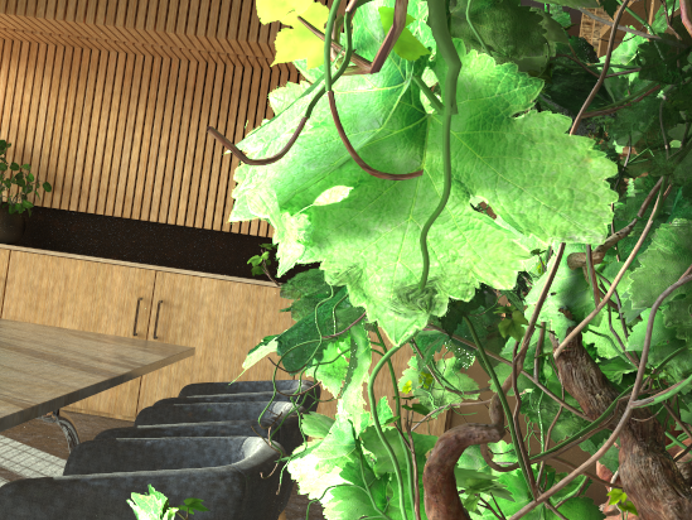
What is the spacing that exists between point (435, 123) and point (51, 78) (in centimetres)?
982

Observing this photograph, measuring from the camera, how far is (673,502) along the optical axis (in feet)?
3.00

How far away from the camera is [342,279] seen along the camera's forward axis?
30 cm

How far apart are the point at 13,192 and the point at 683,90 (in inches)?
366

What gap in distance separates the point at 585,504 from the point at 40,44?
9.30 m

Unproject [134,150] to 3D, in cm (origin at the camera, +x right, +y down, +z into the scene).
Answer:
(-184, -95, 958)

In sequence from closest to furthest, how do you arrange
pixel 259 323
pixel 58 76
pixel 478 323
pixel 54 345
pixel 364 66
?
pixel 364 66
pixel 478 323
pixel 54 345
pixel 259 323
pixel 58 76

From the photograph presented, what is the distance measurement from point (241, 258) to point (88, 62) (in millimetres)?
2180

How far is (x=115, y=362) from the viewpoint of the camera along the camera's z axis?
4.37 metres

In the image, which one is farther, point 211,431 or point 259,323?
point 259,323

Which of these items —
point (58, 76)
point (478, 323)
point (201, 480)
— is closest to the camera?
point (478, 323)

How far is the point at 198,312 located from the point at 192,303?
0.09 meters

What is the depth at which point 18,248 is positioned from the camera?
8.96 metres

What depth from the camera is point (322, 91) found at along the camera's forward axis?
0.70 ft

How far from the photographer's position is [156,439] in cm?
310

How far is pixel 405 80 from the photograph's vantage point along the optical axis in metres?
0.28

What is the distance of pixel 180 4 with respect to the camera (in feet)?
27.7

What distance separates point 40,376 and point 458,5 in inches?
120

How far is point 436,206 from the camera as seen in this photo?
0.30 meters

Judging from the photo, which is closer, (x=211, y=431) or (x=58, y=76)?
(x=211, y=431)

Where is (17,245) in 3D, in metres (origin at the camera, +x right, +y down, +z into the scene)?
(-2.85, -0.12, 9.49)

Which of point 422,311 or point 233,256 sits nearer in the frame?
point 422,311

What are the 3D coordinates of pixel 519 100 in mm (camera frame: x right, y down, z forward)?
(47, -43, 308)
